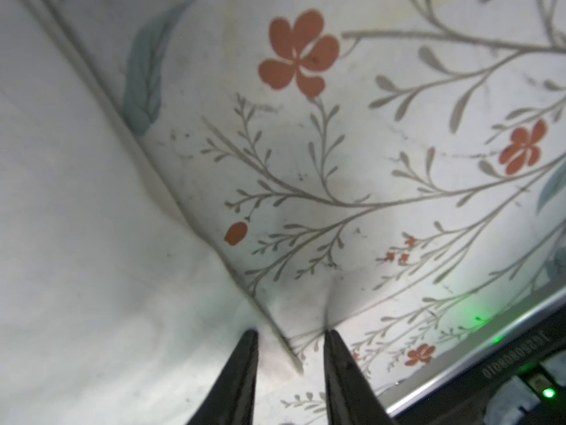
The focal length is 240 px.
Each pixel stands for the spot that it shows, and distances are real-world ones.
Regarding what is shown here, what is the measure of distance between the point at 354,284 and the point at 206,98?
78 mm

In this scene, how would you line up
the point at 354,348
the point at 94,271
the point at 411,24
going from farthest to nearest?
the point at 354,348
the point at 94,271
the point at 411,24

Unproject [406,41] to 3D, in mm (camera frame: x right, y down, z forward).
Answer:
(32, -42, 59)

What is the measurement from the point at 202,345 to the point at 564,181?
14.5cm

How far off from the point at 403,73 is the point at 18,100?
0.097 m

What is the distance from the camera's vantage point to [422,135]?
7.0 centimetres

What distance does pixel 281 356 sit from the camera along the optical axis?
0.331 feet

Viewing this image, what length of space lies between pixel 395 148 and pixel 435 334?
8.8cm

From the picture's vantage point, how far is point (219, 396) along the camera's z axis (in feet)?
0.210

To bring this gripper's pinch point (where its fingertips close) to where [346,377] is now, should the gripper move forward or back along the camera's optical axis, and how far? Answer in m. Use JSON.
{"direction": "back", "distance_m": 0.028}

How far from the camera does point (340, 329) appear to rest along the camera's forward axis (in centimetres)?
10.1

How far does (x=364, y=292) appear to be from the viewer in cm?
9.4

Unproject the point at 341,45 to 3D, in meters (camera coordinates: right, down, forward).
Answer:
(0.015, -0.040, 0.059)

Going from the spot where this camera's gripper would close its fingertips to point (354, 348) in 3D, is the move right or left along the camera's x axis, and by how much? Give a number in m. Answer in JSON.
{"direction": "right", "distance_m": 0.029}

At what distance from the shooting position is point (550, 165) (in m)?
0.078

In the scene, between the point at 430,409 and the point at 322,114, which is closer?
the point at 322,114

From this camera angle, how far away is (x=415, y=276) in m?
0.093

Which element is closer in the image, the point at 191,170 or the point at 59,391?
the point at 191,170

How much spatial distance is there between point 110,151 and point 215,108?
3.0 centimetres

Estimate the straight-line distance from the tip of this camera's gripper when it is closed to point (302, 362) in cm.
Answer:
1.9

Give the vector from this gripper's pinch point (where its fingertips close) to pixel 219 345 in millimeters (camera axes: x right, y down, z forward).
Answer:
(-28, 0, 0)

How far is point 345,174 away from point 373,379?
102mm

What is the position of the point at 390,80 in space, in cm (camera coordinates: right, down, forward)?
(2.9, -3.4, 6.3)

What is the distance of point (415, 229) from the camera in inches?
3.29

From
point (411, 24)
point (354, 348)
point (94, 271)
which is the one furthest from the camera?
point (354, 348)

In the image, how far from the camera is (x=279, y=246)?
0.268 feet

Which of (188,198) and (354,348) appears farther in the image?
(354,348)
